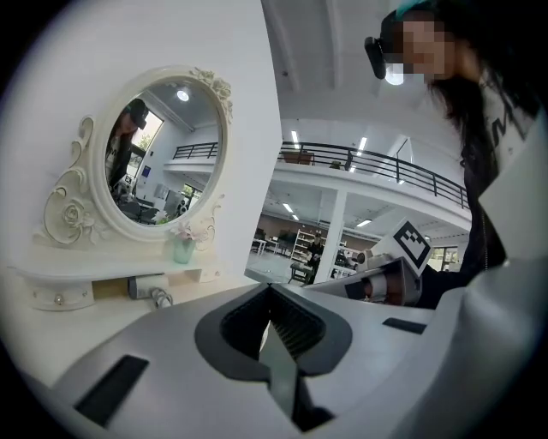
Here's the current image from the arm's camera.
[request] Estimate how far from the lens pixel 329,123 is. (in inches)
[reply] about 139.5 inches
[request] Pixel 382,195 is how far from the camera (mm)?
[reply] about 2224 millimetres
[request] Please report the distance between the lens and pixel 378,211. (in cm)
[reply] about 310.3 centimetres
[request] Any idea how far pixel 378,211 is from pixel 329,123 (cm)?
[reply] about 324.6 centimetres
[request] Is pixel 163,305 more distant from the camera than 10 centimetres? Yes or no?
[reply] yes
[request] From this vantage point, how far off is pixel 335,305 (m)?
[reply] about 0.065 metres
